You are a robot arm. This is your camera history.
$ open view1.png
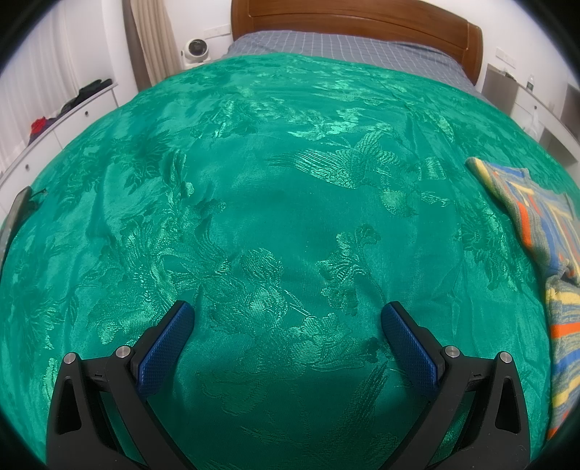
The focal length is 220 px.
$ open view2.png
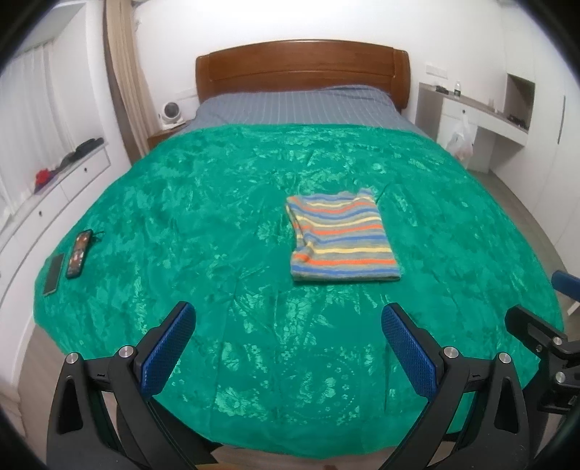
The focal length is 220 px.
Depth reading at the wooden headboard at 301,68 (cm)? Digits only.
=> 135.5
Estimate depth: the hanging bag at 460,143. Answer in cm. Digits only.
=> 118.6
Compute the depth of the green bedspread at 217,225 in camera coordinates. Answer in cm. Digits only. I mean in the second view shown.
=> 46.4
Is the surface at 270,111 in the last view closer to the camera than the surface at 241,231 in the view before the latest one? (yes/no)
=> no
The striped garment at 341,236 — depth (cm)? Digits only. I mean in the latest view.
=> 40.2
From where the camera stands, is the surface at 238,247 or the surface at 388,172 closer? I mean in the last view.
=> surface at 238,247
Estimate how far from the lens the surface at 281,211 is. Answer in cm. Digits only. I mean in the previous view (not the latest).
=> 11.7
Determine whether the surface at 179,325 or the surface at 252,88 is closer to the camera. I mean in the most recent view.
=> surface at 179,325
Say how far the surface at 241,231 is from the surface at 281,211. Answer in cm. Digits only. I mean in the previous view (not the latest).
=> 2.3
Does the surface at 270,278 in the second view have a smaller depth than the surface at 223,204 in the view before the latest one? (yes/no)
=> no
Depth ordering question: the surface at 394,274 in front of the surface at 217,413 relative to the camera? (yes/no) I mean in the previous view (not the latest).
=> no
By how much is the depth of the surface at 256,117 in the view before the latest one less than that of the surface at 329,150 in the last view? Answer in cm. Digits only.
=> 53.5
